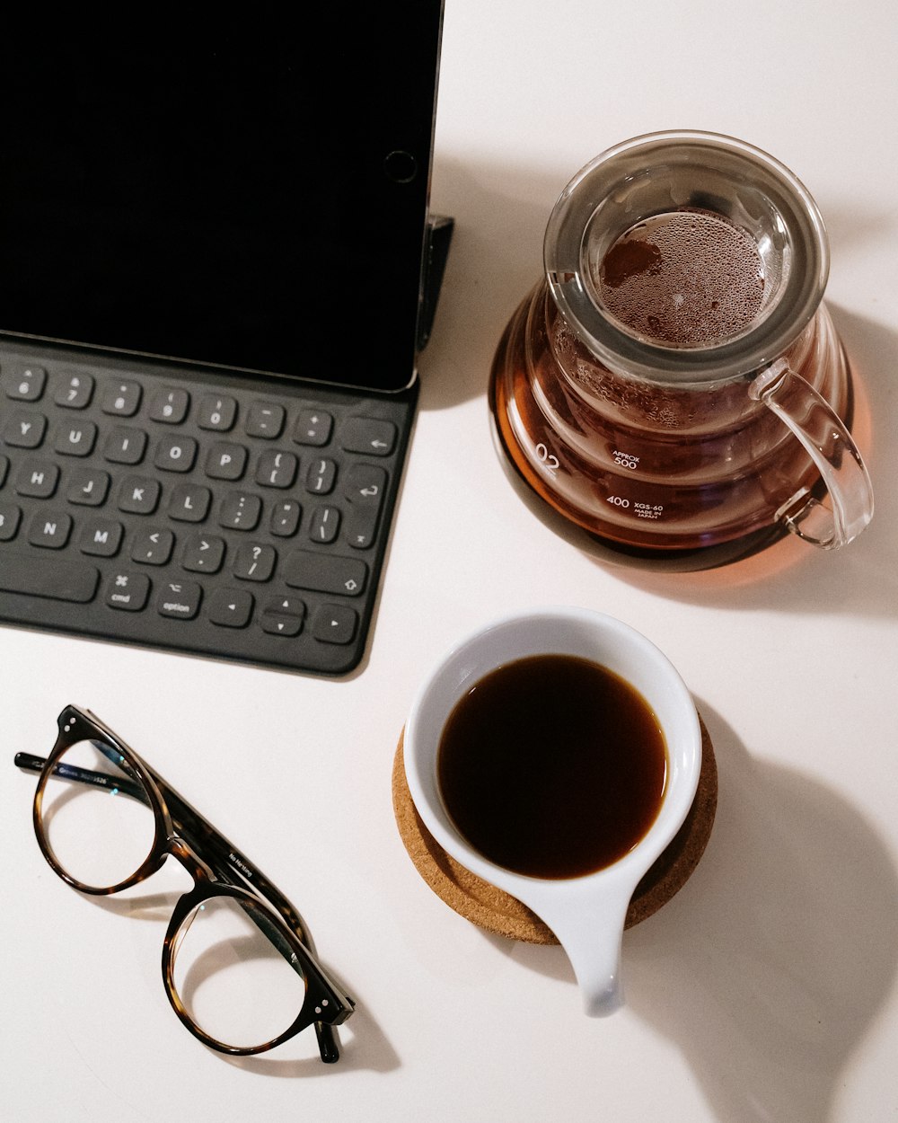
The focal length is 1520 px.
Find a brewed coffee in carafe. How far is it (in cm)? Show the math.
Location: (682, 355)
Opposite edges: (652, 136), (709, 547)
Apparent size = sqrt((709 - 652)^2 + (547 - 136)^2) = 415 px
True size ≈ 12.8 cm
Distance = focal length * true size / apparent size = 1520 * 12.8 / 415 = 46.9 cm
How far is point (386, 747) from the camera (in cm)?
51.8
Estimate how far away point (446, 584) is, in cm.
52.9
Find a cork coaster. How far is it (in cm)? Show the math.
Location: (512, 910)
Opposite edges: (418, 871), (703, 849)
Apparent size = sqrt((703 - 418)^2 + (871 - 849)^2) = 286 px
True size ≈ 9.2 cm
Distance = focal length * true size / apparent size = 1520 * 9.2 / 286 = 48.9 cm
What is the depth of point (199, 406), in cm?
54.0
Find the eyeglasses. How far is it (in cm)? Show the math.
Location: (214, 921)
Opposite edges: (55, 746), (331, 1059)
Apparent size = sqrt((331 - 55)^2 + (1059 - 746)^2) = 417 px
True size ≈ 14.0 cm
Distance = focal length * true size / apparent size = 1520 * 14.0 / 417 = 51.0 cm
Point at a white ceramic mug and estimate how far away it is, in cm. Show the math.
Location: (619, 880)
Opposite edges: (531, 611), (609, 1012)
Apparent size = sqrt((609 - 531)^2 + (1012 - 611)^2) = 409 px
True size ≈ 12.5 cm
Distance = focal length * true size / apparent size = 1520 * 12.5 / 409 = 46.5 cm
